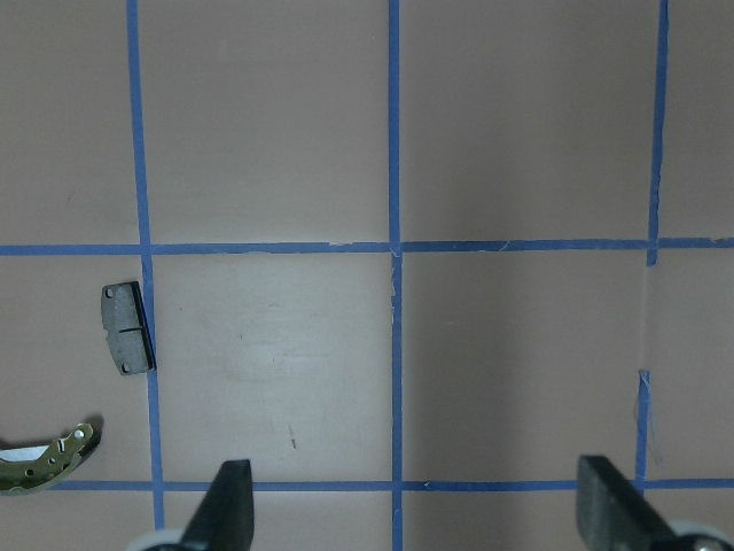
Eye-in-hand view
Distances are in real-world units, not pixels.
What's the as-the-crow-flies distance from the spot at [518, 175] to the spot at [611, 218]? 97mm
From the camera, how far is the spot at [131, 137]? 498mm
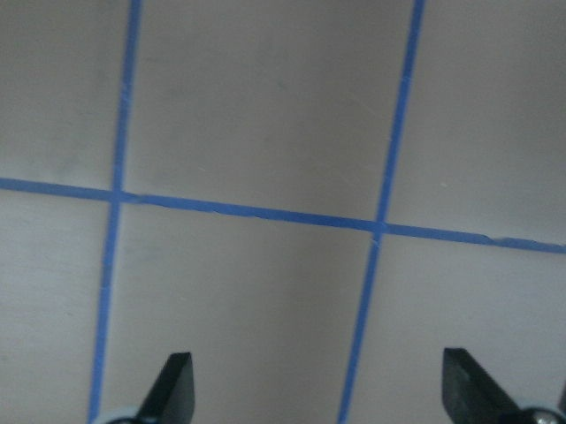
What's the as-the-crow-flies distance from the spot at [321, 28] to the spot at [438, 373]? 349mm
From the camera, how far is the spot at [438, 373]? 416mm
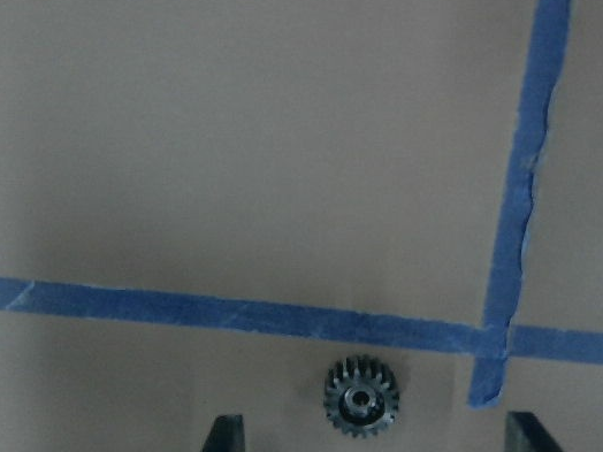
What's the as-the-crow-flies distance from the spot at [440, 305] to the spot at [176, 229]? 79mm
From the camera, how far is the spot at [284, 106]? 147mm
